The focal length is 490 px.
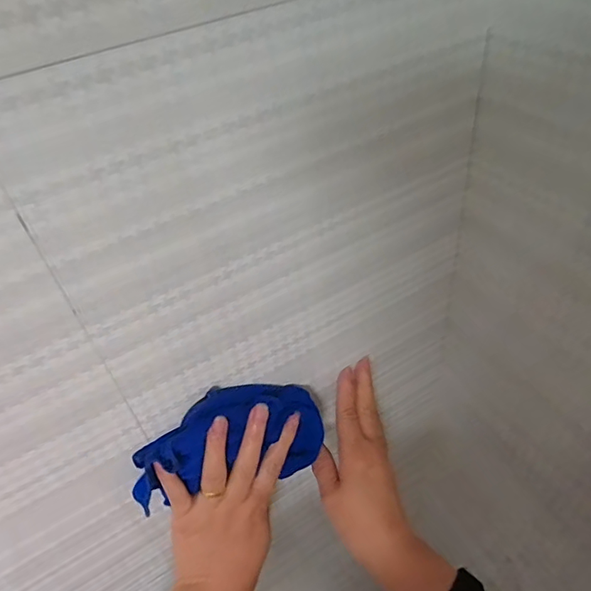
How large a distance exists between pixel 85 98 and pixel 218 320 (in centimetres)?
15.8

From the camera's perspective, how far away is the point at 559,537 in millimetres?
482

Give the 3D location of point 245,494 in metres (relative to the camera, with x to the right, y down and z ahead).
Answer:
(-0.039, 0.154, 0.380)

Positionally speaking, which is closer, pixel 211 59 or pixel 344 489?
pixel 211 59

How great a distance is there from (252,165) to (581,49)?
0.195 m

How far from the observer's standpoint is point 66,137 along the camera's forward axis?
218 millimetres

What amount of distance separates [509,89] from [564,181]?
0.070m

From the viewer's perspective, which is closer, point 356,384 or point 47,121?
point 47,121

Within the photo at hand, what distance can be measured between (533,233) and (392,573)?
0.269m

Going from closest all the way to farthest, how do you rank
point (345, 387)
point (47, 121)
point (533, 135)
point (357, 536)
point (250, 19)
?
point (47, 121) < point (250, 19) < point (533, 135) < point (357, 536) < point (345, 387)

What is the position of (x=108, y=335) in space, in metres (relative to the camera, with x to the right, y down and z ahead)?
(-0.109, 0.023, 0.287)

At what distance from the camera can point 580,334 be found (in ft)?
1.152

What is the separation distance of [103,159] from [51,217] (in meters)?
0.037

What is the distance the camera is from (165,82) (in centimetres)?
22.9

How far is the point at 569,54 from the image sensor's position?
0.921ft

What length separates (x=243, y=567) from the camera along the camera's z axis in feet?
1.230

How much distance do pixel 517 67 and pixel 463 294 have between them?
20.0 cm

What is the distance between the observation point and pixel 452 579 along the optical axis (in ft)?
1.180

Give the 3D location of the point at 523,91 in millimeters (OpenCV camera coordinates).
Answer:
(145, -130, 312)

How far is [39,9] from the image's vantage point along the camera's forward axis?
18.8cm

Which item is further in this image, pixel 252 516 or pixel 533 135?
pixel 252 516

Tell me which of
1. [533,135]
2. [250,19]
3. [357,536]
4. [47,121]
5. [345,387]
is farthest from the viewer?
[345,387]

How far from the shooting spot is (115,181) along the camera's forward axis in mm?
240
